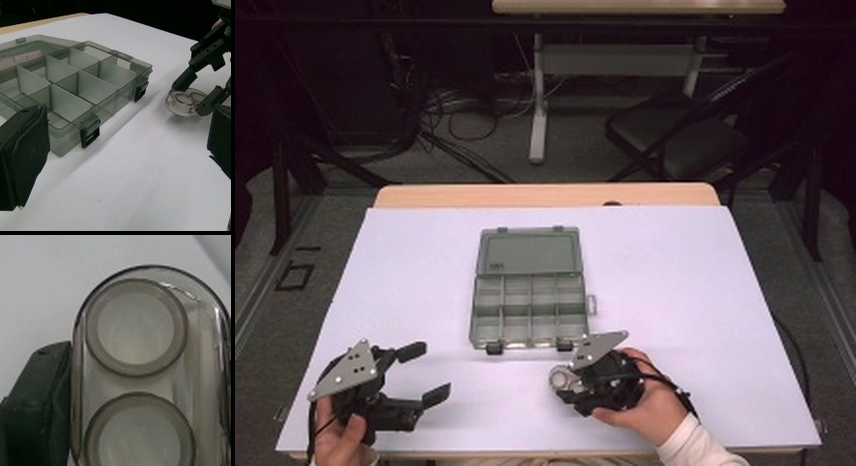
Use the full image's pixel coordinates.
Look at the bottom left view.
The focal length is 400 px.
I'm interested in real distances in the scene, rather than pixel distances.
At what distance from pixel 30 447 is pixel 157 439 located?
0.026 metres

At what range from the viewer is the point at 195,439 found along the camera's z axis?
0.262 feet

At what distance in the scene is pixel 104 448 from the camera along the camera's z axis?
80mm

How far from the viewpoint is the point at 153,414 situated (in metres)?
0.080

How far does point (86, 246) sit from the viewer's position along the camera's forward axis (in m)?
0.157

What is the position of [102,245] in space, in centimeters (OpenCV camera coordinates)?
(-0.5, -4.2, 15.7)

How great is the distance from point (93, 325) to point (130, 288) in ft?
0.037

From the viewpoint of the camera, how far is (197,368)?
0.274ft

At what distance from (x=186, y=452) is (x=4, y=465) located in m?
0.037

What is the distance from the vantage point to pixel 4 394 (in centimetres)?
13.4

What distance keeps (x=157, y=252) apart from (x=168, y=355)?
3.23 inches

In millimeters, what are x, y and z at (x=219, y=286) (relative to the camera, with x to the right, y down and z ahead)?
(39, -24, 148)

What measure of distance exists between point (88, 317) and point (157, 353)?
0.056 ft

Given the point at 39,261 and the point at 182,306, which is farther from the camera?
the point at 39,261

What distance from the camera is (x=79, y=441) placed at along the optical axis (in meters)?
0.085

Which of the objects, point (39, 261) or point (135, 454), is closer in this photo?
point (135, 454)

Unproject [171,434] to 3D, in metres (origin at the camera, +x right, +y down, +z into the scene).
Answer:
(0.011, 0.017, 0.079)

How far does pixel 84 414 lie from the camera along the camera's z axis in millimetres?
85

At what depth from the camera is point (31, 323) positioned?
14.4 centimetres
